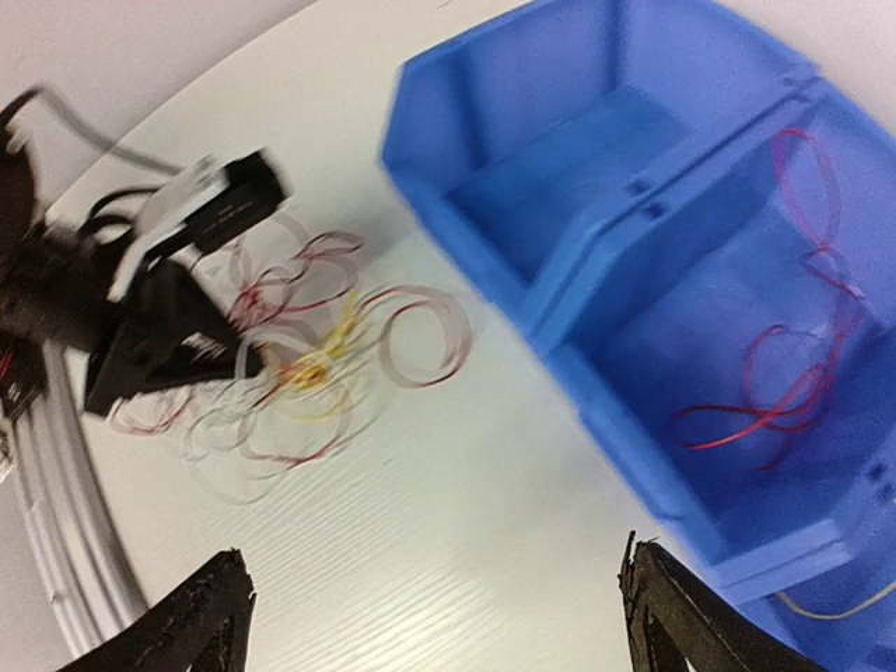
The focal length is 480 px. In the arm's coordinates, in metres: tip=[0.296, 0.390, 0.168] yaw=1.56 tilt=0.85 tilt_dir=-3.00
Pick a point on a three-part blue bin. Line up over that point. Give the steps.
Three-part blue bin: at (580, 143)
Where the gripper would land: (489, 542)
Offset right in the image ≈ 0.083 m
Offset up in the image ≈ 0.268 m
Image right, in the arm's axes = (cos(yaw), sin(yaw)) = (cos(1.56), sin(1.56)) = (0.011, 1.000)
Image up, in the arm's axes = (-sin(yaw), cos(yaw)) = (-1.000, 0.011)
Move = offset right * image right + offset up * image up = 0.083 * (0.011, 1.000) + 0.268 * (-1.000, 0.011) = (-0.267, 0.086) m
Target = tip + move = (0.296, 0.390) + (-0.267, 0.086) = (0.029, 0.476) m
Distance to move = sqrt((-0.267)^2 + 0.086^2) = 0.281 m
Already lined up (within 0.02 m)? 0.281 >= 0.02, so no
